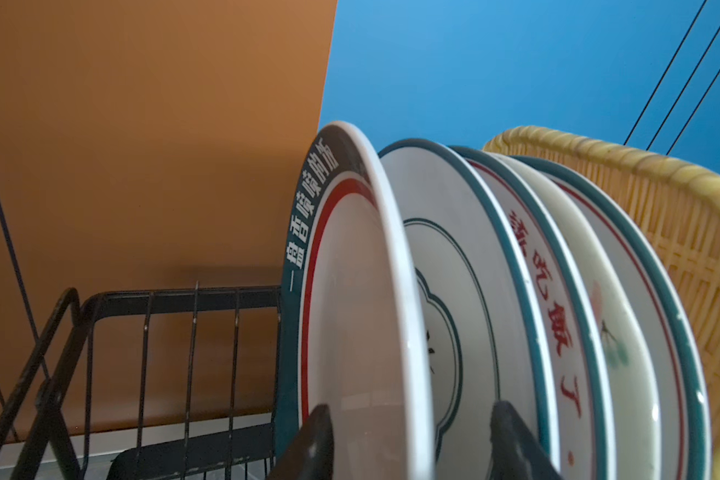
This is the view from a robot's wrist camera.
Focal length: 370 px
the yellow woven plate near column 697, row 262 relative to the jaws, all three axes please
Measure in cm. Reply in plain English.
Answer:
Estimate: 11.1 centimeters to the right, 0.6 centimeters up and 6.1 centimeters forward.
